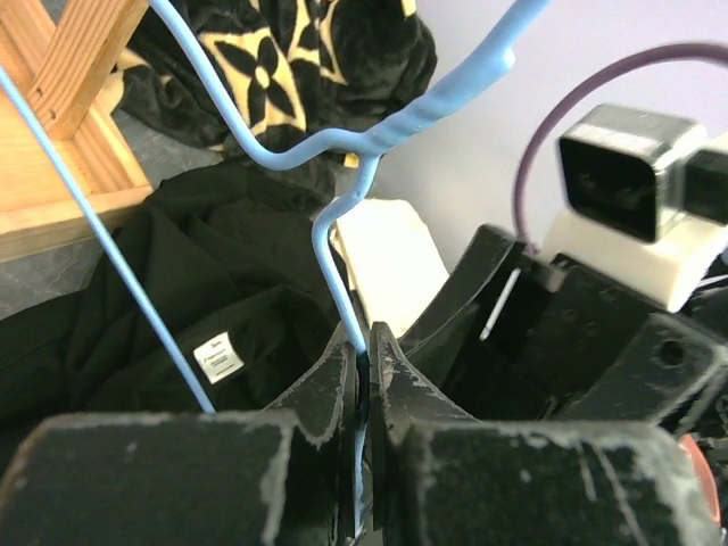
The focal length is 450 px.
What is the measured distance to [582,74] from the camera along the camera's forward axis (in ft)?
2.011

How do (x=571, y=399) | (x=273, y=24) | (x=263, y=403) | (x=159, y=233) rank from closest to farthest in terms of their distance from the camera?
(x=571, y=399) < (x=159, y=233) < (x=263, y=403) < (x=273, y=24)

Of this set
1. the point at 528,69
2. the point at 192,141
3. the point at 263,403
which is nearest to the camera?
the point at 263,403

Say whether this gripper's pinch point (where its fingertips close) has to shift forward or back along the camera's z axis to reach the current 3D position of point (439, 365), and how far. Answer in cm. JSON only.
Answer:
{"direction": "forward", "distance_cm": 3.8}

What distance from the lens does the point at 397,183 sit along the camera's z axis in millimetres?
825

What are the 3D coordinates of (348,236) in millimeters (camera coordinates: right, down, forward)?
(-32, -52, 640)

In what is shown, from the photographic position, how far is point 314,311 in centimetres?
39.6

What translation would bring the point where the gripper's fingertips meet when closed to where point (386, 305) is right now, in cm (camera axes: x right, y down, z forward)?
(2.4, 2.8, 48.7)

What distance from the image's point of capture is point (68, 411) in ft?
0.959

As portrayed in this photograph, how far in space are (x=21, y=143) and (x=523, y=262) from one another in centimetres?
42.2

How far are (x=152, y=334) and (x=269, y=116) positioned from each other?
30.5 cm

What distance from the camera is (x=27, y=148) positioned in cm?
37.6

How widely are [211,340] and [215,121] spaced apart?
0.287 metres

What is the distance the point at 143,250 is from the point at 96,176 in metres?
0.127

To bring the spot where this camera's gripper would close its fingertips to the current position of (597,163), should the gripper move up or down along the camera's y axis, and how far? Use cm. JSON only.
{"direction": "up", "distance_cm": 5.8}

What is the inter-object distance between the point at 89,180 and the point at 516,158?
23.12 inches

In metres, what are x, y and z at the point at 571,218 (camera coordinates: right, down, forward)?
(0.084, -0.022, 0.186)

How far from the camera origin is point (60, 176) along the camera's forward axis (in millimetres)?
382

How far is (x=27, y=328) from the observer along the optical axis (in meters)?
0.300

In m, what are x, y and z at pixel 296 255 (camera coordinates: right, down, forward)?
(-0.077, -0.017, 0.457)

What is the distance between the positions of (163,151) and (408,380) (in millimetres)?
482

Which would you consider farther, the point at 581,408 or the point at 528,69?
the point at 528,69

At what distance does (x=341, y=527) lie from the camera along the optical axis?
0.071 m

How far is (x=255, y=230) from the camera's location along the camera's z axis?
422 mm

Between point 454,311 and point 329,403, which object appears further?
point 454,311

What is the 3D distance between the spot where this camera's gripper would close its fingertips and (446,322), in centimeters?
4.5

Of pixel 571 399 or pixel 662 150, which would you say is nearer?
pixel 662 150
